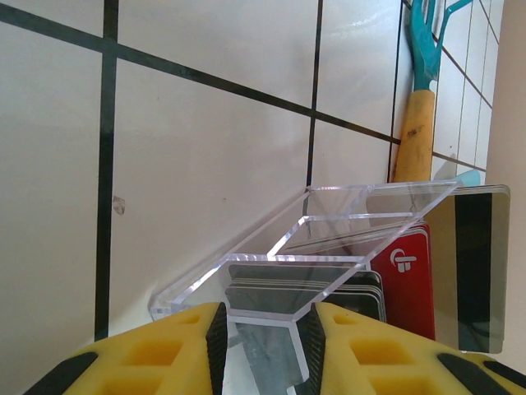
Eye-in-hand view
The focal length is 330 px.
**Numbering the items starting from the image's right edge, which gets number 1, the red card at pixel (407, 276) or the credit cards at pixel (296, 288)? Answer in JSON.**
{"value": "the red card"}

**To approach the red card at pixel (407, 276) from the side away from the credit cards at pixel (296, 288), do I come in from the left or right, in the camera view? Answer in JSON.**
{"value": "right"}

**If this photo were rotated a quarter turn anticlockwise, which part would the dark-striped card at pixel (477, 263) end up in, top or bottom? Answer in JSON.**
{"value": "top"}

